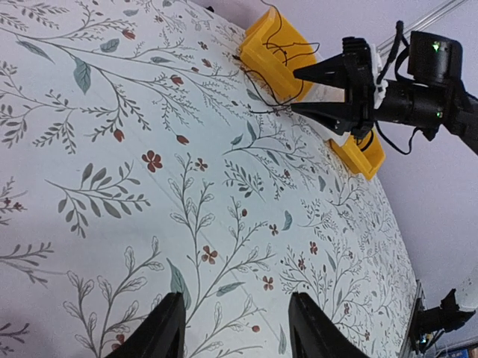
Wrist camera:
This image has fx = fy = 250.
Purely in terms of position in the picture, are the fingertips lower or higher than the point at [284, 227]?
lower
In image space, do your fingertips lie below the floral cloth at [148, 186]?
yes
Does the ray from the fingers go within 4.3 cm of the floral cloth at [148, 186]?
no
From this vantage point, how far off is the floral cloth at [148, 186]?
approx. 16.7 cm
